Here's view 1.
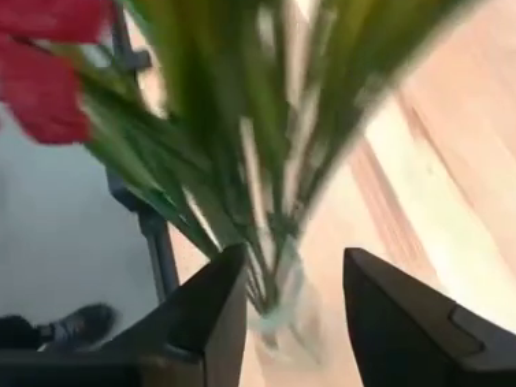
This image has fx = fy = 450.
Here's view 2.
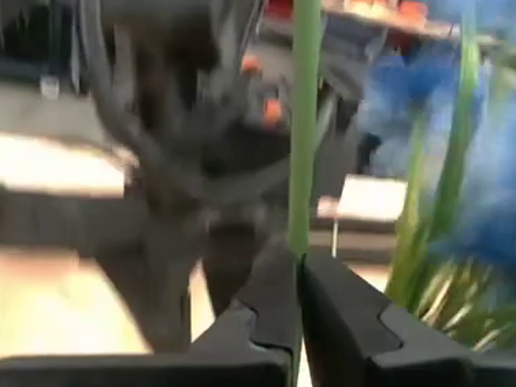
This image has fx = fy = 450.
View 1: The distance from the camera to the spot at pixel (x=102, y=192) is 1.429 metres.
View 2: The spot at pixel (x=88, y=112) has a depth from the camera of 2.295 metres.
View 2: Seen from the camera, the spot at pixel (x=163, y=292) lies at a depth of 0.194 metres.
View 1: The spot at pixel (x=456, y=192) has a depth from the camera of 0.339 metres.
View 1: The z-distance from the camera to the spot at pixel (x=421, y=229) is 0.332 metres.
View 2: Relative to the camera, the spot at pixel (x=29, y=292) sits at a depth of 0.363 metres.
